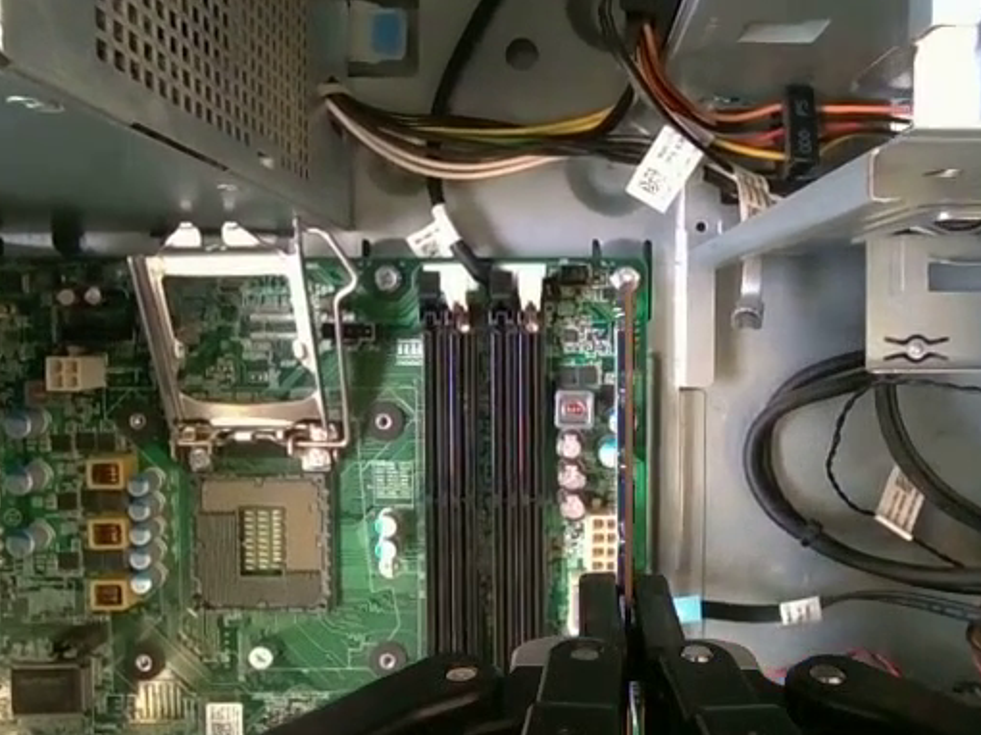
- open gripper how much for the CPU socket?
1) 6.8 cm
2) 4.0 cm
- 2
- Compare the depth of the CPU socket and the drive cage. Which is farther?
1) the drive cage
2) the CPU socket
- 2
- Camera distance of the ram?
1) 6.5 cm
2) 42.9 cm
3) 22.9 cm
4) 12.2 cm
- 3
